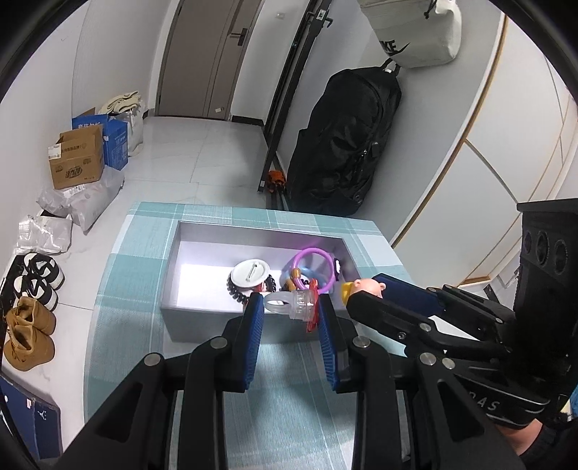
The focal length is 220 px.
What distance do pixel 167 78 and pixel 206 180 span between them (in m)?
1.60

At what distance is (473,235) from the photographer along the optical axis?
23.31 inches

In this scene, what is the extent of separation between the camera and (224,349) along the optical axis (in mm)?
73

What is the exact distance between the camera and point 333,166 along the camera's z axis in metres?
0.50

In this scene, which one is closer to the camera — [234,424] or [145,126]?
[234,424]

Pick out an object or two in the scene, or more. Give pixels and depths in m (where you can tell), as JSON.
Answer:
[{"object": "clear ring", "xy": [289, 302]}, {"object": "grey box", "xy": [202, 325], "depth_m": 0.154}]

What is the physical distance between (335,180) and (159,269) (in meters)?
0.44

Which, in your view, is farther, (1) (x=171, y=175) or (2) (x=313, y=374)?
(1) (x=171, y=175)

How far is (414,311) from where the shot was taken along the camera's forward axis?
0.14 meters

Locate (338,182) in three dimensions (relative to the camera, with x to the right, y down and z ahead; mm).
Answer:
(122, -155, 515)

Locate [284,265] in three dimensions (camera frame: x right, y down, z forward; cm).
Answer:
(-0.4, 2.3, 26.6)

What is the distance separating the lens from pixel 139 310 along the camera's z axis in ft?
0.58

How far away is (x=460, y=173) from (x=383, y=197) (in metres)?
0.21

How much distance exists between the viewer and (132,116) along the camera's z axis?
0.90 m

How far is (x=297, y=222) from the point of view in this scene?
360 millimetres

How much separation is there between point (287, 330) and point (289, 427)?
0.09m

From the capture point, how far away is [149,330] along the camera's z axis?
0.17 meters

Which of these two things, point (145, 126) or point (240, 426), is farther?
point (145, 126)
